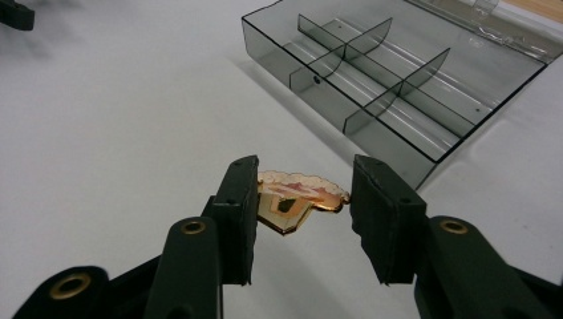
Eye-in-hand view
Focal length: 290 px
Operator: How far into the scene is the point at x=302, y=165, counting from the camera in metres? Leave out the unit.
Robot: 0.205
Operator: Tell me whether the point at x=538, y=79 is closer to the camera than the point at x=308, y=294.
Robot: nope
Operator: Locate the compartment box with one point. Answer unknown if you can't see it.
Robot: x=400, y=87
